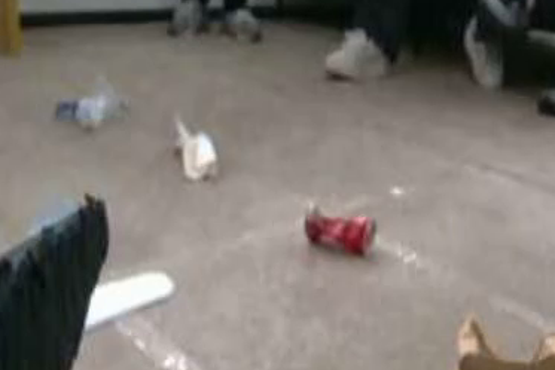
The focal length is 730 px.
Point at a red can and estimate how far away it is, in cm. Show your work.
Location: (338, 232)
Endpoints: (302, 226), (374, 239)
Size in the image = sqrt((374 - 302)^2 + (239 - 226)^2) = 73 px
Physical size ≈ 13.8 cm
Depth = focal length * physical size / size in the image = 730 * 13.8 / 73 = 138.0 cm
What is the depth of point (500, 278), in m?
1.339
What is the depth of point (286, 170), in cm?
176.0
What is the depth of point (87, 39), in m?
2.923
